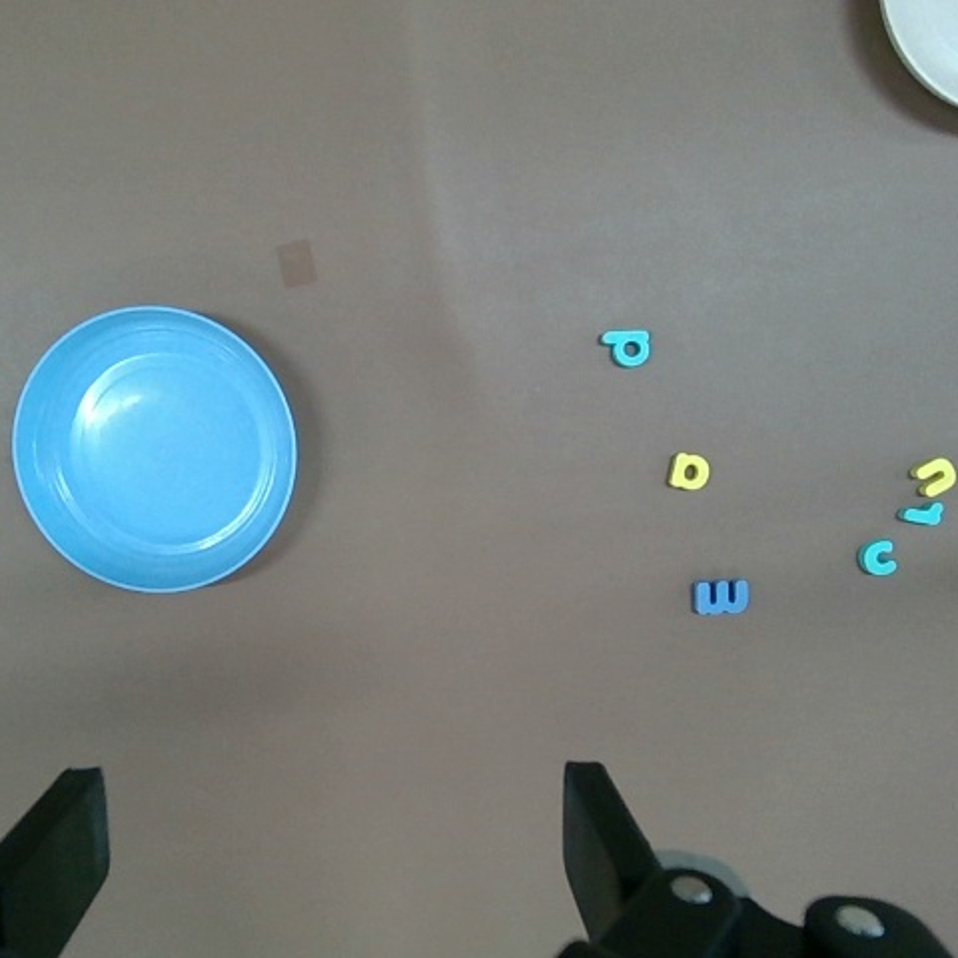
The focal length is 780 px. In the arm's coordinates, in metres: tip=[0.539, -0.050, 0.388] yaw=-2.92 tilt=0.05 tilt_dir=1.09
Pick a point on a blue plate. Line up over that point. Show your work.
Blue plate: pixel (152, 428)
Going straight down, the gripper lands at: (391, 504)
Gap right in the picture: about -0.168 m
Gap up in the picture: about 0.059 m
Picture right, in the arm's axes = (cos(yaw), sin(yaw)) = (cos(-2.92), sin(-2.92)) = (-0.976, -0.220)
Picture up, in the arm's axes = (-sin(yaw), cos(yaw)) = (0.220, -0.976)
Move = gap right * picture right + gap up * picture up = -0.168 * (-0.976, -0.220) + 0.059 * (0.220, -0.976) = (0.177, -0.021) m
Target = tip + move = (0.539, -0.050) + (0.177, -0.021) = (0.716, -0.071) m
Distance to move = sqrt(0.177^2 + (-0.021)^2) = 0.178 m
Lined up before moving (within 0.02 m)? 0.178 >= 0.02, so no
